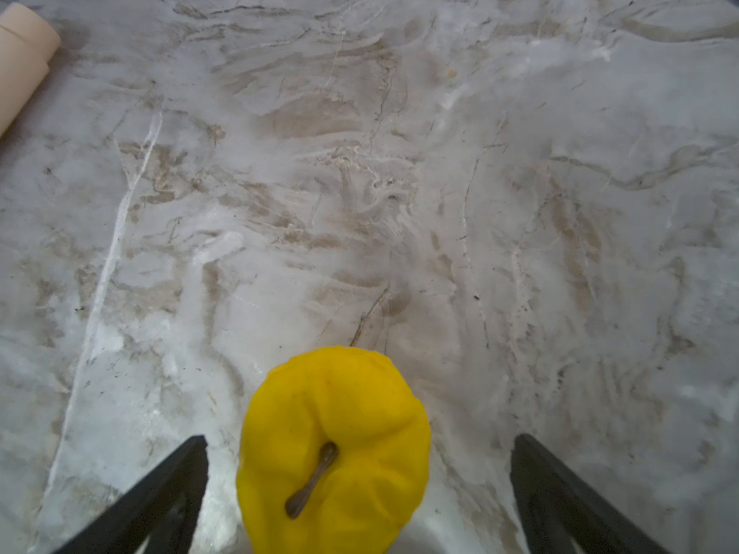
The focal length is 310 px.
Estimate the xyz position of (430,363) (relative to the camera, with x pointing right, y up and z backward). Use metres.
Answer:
(0.030, -0.040, -0.155)

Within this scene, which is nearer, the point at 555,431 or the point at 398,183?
the point at 555,431

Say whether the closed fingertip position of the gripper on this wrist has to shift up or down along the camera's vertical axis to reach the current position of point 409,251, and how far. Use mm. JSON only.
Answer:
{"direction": "up", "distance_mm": 62}

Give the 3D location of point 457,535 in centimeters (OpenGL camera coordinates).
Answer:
(3.9, -10.6, -13.9)

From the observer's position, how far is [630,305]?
6.24 inches

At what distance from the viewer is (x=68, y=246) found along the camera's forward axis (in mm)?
172

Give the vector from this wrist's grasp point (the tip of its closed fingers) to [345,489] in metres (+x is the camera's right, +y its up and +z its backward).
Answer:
(-0.003, -0.007, 0.007)

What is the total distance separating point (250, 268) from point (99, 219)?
0.096m

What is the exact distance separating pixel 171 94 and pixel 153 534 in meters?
0.220

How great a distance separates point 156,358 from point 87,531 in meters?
0.113

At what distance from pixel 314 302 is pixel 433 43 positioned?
17.1cm

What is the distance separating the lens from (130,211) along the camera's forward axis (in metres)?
0.176

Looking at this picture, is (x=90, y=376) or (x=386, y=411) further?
(x=90, y=376)

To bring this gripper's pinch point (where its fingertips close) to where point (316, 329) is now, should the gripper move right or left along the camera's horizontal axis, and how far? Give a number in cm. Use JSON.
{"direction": "left", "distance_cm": 2.4}

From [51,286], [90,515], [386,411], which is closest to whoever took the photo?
[386,411]

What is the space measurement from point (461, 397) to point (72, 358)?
200 millimetres

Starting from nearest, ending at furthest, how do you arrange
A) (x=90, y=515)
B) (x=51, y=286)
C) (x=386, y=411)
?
(x=386, y=411) < (x=90, y=515) < (x=51, y=286)

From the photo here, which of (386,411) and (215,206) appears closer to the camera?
(386,411)

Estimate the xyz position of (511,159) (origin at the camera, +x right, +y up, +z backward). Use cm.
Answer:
(8.0, 6.2, -17.7)

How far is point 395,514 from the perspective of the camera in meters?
0.090

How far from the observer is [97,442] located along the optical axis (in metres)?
0.150

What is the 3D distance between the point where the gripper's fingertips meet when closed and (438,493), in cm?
7.3

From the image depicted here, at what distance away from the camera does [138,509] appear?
0.213 feet

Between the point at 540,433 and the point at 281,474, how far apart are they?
120 mm

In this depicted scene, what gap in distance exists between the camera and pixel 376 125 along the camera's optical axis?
0.184 metres

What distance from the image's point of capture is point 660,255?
16.3 cm

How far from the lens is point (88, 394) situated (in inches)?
6.09
